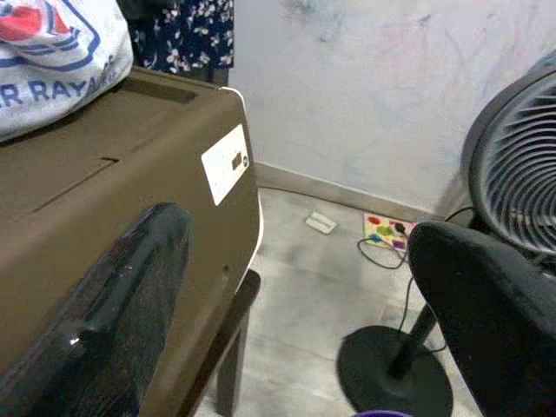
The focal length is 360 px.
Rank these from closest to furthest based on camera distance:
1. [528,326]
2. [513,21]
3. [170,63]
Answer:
1. [528,326]
2. [170,63]
3. [513,21]

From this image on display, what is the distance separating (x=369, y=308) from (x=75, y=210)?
0.986 metres

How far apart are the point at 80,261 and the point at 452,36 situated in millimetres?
1269

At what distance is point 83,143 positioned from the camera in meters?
0.265

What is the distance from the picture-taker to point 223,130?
33.5 centimetres

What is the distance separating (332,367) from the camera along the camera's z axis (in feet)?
2.923

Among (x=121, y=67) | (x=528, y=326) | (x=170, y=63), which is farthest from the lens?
(x=170, y=63)

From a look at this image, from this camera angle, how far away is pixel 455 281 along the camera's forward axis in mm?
81

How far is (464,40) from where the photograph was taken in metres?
1.108

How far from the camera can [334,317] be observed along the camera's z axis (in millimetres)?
1004

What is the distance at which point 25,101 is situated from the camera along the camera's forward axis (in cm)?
24.6

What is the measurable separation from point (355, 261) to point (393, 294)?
0.161 meters

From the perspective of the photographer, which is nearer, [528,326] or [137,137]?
[528,326]

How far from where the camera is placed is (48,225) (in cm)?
17.1

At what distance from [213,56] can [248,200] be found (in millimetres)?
808

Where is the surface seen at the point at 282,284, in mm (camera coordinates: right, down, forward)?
(11, 231, 1070)

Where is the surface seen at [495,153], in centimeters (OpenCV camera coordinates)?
(28.2, -7.2, 45.7)

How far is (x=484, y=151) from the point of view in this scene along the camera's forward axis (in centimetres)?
46.0

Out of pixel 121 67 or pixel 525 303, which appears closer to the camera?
pixel 525 303

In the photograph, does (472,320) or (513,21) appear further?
(513,21)

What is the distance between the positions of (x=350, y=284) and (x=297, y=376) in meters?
0.353

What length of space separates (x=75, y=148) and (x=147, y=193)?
7.7 cm

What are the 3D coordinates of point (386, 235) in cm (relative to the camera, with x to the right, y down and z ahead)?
(40.2, 10.4, 132.6)
